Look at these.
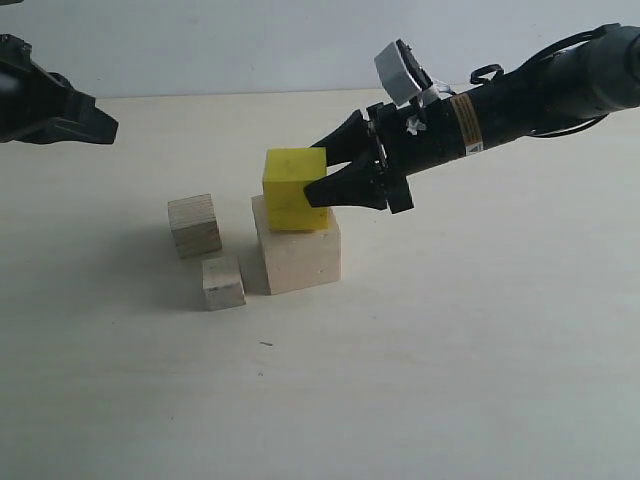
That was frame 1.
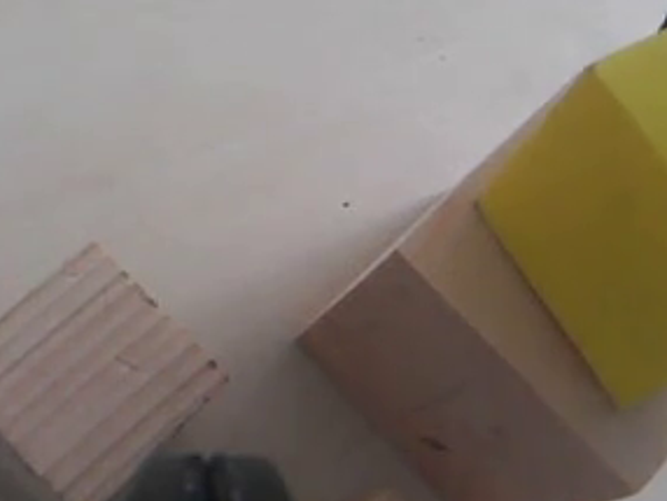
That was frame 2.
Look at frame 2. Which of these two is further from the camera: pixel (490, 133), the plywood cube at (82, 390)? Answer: pixel (490, 133)
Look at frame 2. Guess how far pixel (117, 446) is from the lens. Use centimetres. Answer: 26.1
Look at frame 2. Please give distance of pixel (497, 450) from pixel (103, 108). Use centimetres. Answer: 15.4
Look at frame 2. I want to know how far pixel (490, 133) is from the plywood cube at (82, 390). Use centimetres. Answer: 18.5
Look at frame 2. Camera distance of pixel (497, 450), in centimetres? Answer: 29.9
